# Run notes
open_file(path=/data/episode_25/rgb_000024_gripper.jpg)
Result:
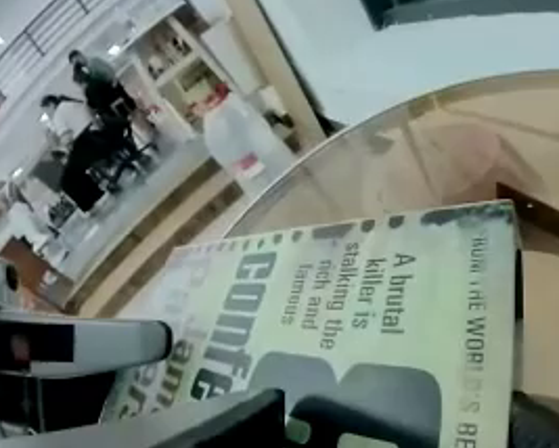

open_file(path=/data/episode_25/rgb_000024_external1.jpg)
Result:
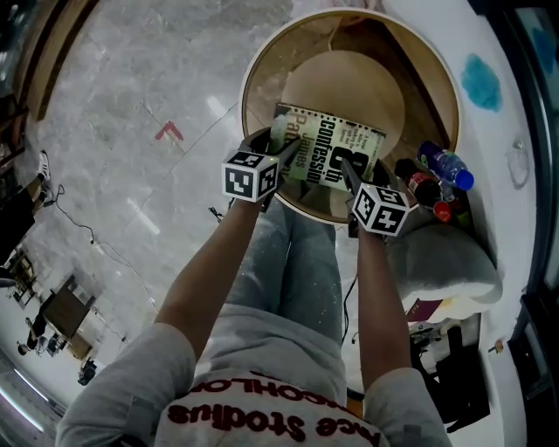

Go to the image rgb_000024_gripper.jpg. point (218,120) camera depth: 1.43 m
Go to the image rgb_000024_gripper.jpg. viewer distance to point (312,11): 1.06 m
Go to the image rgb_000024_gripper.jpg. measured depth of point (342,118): 1.43 m
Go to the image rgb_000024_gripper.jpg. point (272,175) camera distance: 1.53 m
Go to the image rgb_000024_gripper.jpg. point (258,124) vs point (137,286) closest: Point (258,124)
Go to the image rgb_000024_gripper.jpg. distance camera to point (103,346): 0.17 m
